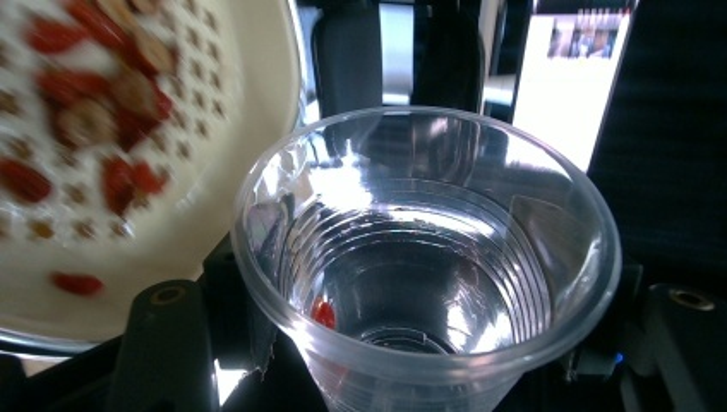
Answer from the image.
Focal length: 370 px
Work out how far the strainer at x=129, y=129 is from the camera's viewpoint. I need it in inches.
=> 4.8 inches
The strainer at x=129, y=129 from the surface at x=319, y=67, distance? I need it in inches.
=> 31.1 inches
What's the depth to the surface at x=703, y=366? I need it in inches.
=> 2.0 inches
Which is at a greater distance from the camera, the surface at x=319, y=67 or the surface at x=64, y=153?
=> the surface at x=319, y=67
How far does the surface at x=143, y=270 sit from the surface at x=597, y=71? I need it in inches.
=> 77.5 inches
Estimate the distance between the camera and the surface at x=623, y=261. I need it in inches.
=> 2.9 inches
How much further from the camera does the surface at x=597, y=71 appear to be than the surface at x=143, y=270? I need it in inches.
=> 59.3 inches
